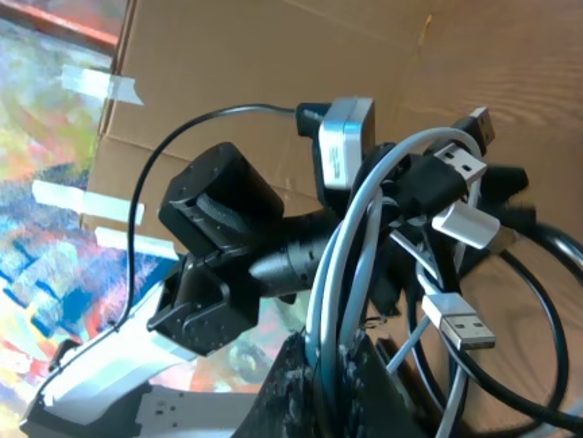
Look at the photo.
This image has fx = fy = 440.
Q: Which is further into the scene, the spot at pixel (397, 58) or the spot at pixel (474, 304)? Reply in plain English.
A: The spot at pixel (397, 58) is the farther one.
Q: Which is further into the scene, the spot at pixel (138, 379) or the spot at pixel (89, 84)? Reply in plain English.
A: The spot at pixel (89, 84) is the farther one.
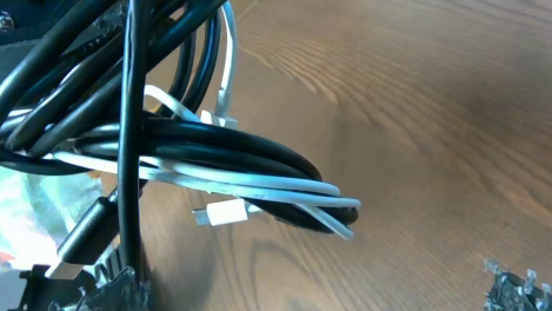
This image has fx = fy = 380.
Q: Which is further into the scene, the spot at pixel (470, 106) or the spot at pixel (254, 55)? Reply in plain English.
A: The spot at pixel (254, 55) is the farther one.
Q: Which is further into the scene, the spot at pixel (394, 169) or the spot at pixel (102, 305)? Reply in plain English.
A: The spot at pixel (394, 169) is the farther one.
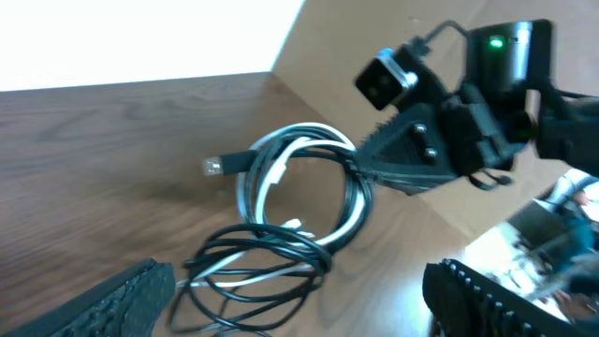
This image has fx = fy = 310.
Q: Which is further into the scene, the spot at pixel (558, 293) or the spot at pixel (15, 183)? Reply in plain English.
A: The spot at pixel (558, 293) is the farther one.
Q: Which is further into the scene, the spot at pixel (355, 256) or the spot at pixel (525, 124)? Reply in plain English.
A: The spot at pixel (355, 256) is the farther one.
